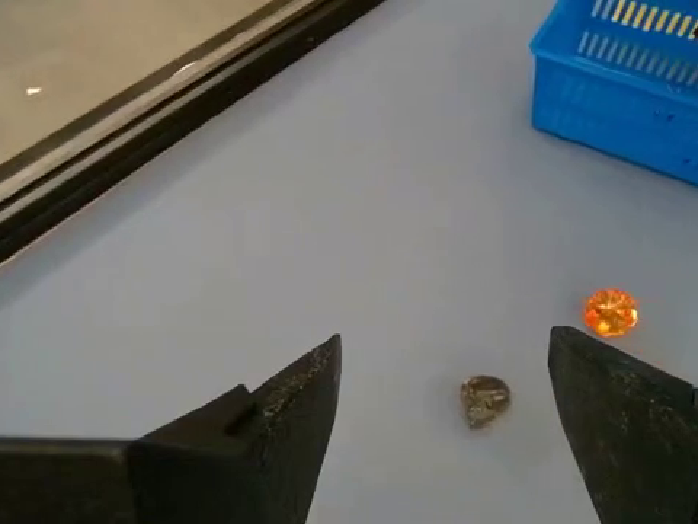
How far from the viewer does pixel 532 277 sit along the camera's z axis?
0.234 metres

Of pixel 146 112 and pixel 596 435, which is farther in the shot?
pixel 146 112

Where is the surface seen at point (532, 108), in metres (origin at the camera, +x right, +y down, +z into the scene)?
(0.114, -0.095, 0.282)

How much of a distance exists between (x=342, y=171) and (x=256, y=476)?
0.774ft

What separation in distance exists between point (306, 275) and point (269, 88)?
0.503 ft

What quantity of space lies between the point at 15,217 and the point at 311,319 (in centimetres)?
16.4

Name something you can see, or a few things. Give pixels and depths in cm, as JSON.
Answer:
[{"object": "orange pumpkin", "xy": [612, 312], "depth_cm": 20.8}, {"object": "table", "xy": [213, 249], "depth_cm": 25.3}]

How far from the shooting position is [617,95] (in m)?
0.243

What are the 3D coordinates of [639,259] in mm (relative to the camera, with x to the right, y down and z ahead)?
(154, -1, 236)

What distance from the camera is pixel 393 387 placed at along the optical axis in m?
0.207

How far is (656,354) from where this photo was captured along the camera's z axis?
20.8 cm

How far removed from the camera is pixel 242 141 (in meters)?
0.298

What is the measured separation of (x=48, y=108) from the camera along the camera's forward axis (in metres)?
1.641

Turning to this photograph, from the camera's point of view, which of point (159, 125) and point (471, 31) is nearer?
point (159, 125)

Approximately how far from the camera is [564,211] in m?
0.256

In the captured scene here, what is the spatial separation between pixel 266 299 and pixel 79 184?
13.0 cm

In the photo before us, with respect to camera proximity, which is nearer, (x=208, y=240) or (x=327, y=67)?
(x=208, y=240)

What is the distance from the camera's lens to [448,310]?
226mm
